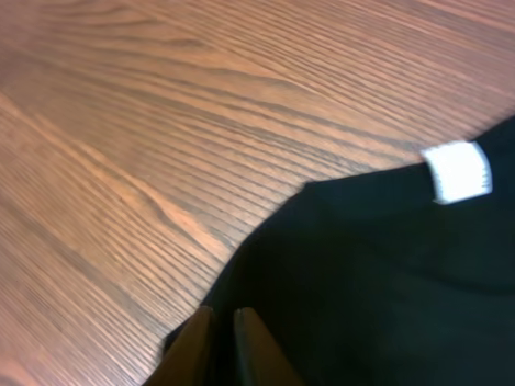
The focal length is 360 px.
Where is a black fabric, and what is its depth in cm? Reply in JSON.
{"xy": [411, 292], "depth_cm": 20.9}
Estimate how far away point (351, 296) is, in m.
0.217
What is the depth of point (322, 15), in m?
0.263
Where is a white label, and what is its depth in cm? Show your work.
Location: (458, 162)
Edge pixels: (450, 143), (466, 199)
Size in the image = √((466 - 450)² + (199 - 143)²) = 58 px
True size ≈ 3.7 cm
Distance = focal length · true size / size in the image = 360 · 3.7 / 58 = 23.0 cm
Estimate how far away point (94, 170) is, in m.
0.281
